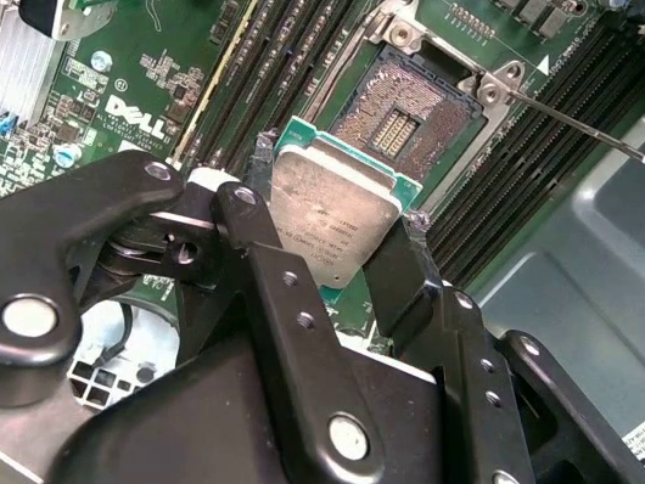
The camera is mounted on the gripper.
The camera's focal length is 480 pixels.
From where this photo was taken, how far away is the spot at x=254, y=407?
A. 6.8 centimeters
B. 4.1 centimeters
A.
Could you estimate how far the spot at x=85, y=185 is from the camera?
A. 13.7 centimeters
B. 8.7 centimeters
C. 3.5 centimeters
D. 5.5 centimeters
B.
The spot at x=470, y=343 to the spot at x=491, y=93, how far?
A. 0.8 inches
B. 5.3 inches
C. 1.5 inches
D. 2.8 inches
B.
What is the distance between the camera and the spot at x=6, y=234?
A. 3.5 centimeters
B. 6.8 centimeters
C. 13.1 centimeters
B.
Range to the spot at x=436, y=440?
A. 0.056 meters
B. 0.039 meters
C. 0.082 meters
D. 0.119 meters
C.
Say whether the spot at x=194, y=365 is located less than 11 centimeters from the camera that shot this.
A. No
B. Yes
B.
